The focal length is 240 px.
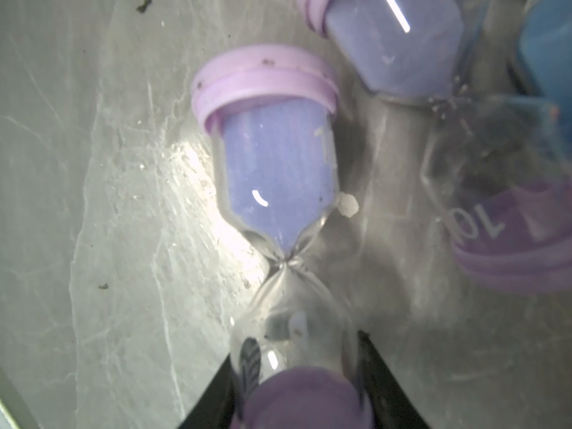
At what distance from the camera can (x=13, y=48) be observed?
0.102m

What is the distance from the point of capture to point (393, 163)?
0.093 m

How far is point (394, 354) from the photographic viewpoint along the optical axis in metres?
0.105

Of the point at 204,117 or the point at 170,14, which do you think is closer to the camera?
the point at 204,117

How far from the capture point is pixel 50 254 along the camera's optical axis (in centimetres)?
11.5

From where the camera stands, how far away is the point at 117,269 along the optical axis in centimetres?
11.3

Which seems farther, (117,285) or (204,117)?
(117,285)

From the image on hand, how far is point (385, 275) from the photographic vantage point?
10.0cm

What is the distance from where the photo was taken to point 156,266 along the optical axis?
0.110m

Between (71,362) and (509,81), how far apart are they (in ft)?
0.732

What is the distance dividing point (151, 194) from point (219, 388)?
7.6 cm

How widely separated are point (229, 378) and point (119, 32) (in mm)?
127

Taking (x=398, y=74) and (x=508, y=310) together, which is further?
(x=508, y=310)

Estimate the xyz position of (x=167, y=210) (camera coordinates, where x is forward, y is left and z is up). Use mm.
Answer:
(106, 52, 2)

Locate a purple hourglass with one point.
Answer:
(275, 193)

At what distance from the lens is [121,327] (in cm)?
11.7

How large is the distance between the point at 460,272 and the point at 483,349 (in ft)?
0.112

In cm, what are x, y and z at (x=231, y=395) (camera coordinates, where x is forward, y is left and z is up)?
(7.0, 1.6, -4.8)
